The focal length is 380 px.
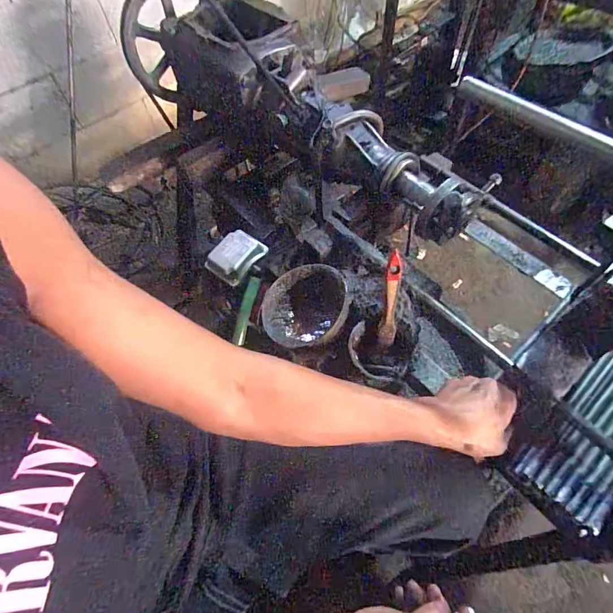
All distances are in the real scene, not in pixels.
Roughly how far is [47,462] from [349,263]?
1.385 feet

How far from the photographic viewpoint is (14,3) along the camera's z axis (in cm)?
114.7

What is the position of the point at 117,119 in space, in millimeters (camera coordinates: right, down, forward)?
(-710, -706, 1425)

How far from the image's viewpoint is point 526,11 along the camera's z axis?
50.52 inches

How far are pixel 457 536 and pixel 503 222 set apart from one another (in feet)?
1.62

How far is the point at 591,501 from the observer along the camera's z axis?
1.318ft

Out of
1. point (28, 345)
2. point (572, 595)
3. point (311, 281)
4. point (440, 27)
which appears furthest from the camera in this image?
point (440, 27)

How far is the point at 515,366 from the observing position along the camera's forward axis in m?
0.43

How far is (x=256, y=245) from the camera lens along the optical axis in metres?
0.62

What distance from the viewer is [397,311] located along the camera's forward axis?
0.50m

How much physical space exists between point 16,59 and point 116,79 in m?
0.29

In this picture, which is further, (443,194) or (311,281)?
(311,281)

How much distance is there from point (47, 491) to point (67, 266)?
0.15m

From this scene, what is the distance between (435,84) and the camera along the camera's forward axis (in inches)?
70.21

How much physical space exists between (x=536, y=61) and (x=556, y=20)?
12.5 centimetres

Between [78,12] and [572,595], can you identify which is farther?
[78,12]

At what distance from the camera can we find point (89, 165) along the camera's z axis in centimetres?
147.0

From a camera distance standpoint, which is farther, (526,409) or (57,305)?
(526,409)

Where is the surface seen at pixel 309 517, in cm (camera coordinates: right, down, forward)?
(0.4, 25.0, 44.9)

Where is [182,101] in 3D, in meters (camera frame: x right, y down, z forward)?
(-0.279, -0.461, 0.851)

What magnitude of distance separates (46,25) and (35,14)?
0.03 meters

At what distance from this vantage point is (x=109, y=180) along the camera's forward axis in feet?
2.58

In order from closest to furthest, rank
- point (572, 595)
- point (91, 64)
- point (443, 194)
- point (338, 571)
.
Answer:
point (338, 571)
point (443, 194)
point (572, 595)
point (91, 64)
